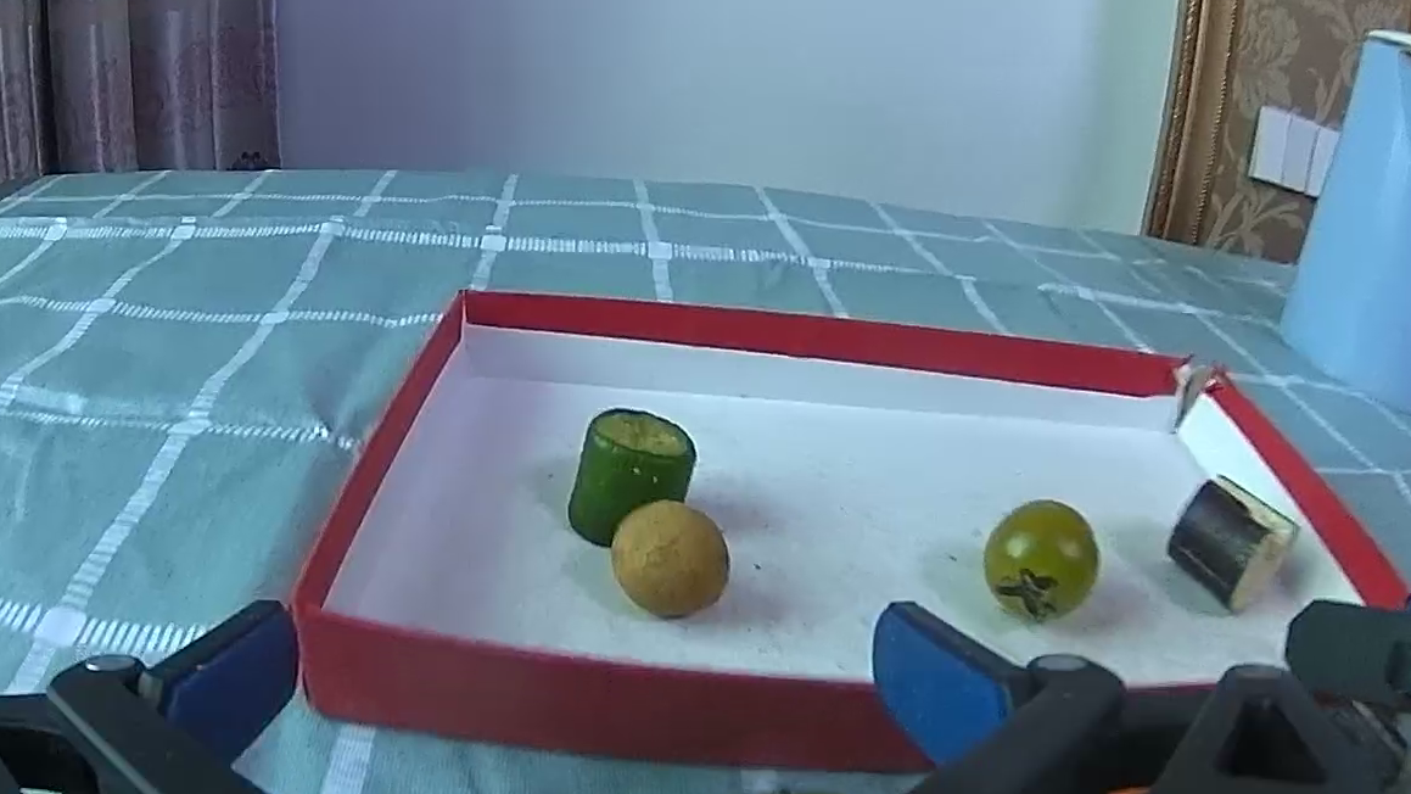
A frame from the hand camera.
[request] Given the green tomato near (1037, 560), is the red tray near (599, 693) down or up from it in the picture?
[reply] down
[request] quick one: does the green tomato near (1037, 560) move right or left to get to the tan round fruit near (668, 560)?
[reply] left
[request] Going by the photo, to move the green tomato near (1037, 560) to where the green cylinder near (634, 471) is, would you go right or left?
[reply] left
[request] With an aperture of 0.06 meters, is the gripper too narrow for the tan round fruit near (668, 560)? True or false?
[reply] false
[request] In the image, going from the tan round fruit near (668, 560) to the red tray near (599, 693), is the direction up or down?
[reply] down
[request] Which direction, right or left, gets the green tomato near (1037, 560) over to the red tray near (599, 693)?
[reply] left
[request] When the red tray near (599, 693) is moved to the green cylinder near (634, 471), is the motion up or down in the image?
[reply] up
